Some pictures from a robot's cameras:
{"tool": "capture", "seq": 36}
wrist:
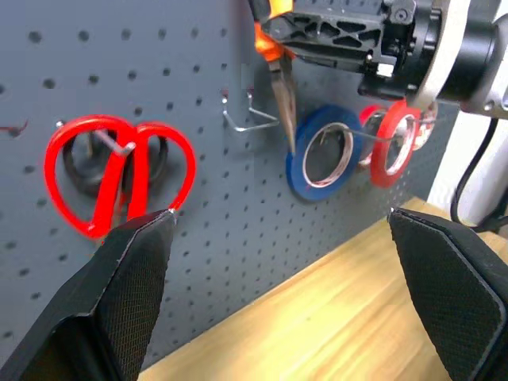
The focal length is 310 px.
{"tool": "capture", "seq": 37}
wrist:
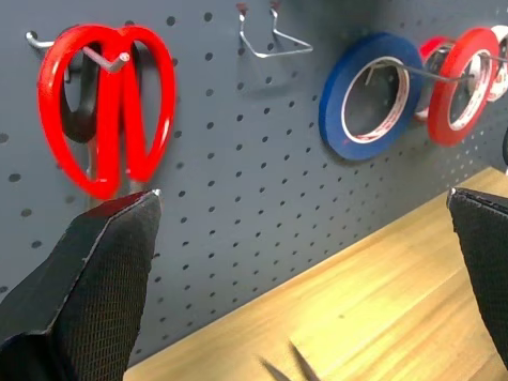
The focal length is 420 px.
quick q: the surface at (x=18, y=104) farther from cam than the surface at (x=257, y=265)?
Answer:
No
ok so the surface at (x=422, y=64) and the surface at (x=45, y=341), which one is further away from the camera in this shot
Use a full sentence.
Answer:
When the surface at (x=422, y=64) and the surface at (x=45, y=341) are compared by camera distance, the farther is the surface at (x=422, y=64).
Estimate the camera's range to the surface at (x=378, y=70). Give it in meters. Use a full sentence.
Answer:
The surface at (x=378, y=70) appears at a camera distance of 0.354 meters.
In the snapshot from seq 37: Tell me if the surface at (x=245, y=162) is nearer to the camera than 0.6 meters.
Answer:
Yes
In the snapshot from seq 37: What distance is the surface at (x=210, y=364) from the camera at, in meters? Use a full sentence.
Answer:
The range from the camera to the surface at (x=210, y=364) is 0.375 meters.
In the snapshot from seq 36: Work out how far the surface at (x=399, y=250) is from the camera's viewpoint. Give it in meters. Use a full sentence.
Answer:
The surface at (x=399, y=250) appears at a camera distance of 0.100 meters.
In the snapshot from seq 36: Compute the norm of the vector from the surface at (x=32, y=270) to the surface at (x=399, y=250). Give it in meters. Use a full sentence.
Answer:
The distance from the surface at (x=32, y=270) to the surface at (x=399, y=250) is 0.247 meters.
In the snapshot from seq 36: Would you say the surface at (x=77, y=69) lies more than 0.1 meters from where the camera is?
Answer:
Yes
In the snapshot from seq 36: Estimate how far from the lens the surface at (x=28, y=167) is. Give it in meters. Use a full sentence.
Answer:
The surface at (x=28, y=167) lies at roughly 0.196 meters from the camera.
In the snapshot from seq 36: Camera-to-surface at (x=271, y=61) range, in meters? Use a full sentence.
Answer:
The surface at (x=271, y=61) appears at a camera distance of 0.230 meters.
